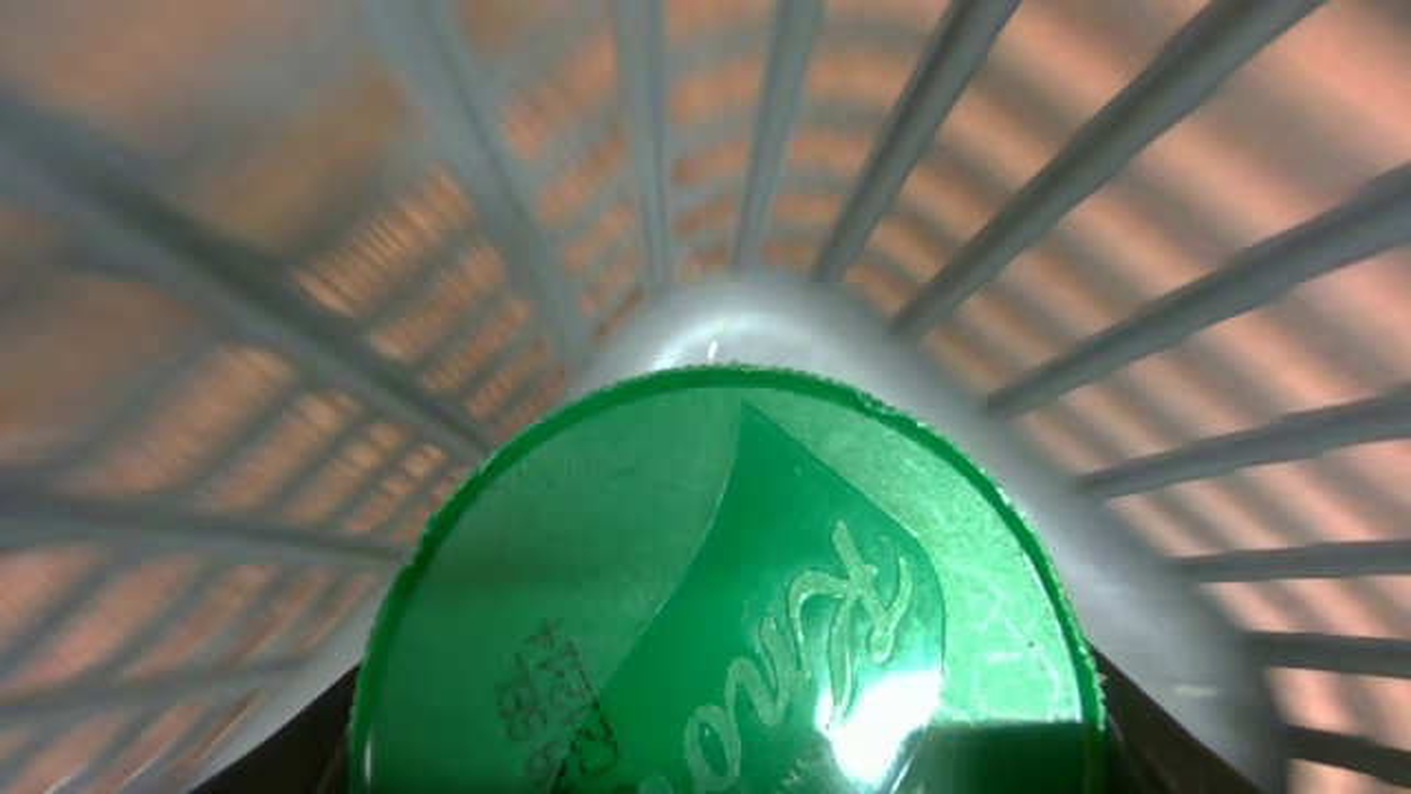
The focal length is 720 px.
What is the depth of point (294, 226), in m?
0.089
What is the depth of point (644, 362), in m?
0.214
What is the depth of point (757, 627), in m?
0.067
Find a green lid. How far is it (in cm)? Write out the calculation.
Pixel: (728, 594)
Endpoints: (397, 580), (1057, 580)
Apparent size = 1057 − 397 = 660 px
Actual size ≈ 6.4 cm
Distance = focal length × actual size ÷ apparent size = 720 × 6.4 ÷ 660 = 7.0 cm
